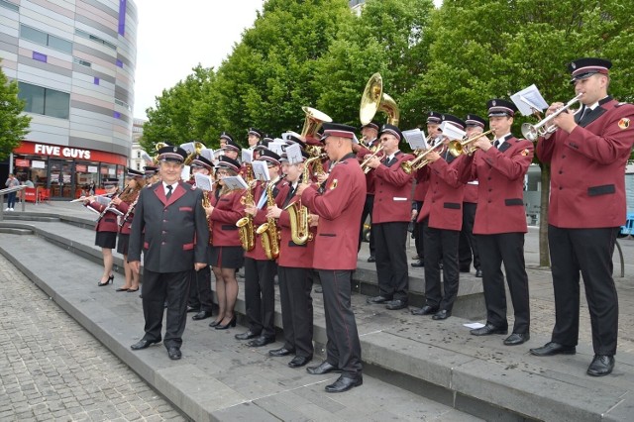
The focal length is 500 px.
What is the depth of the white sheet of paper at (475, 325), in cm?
565.4
